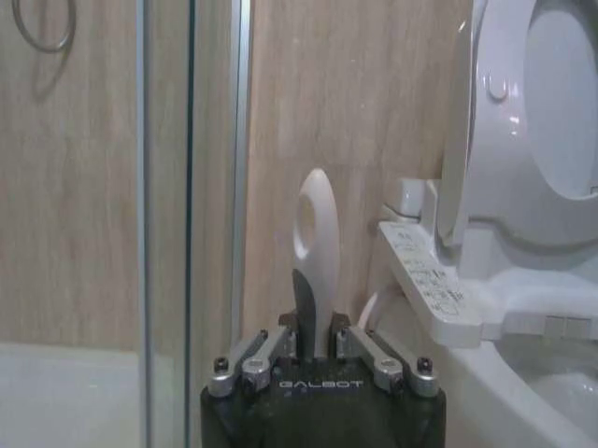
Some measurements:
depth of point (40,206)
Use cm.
Around 84.8 cm.
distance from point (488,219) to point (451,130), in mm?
Just about 134 mm.
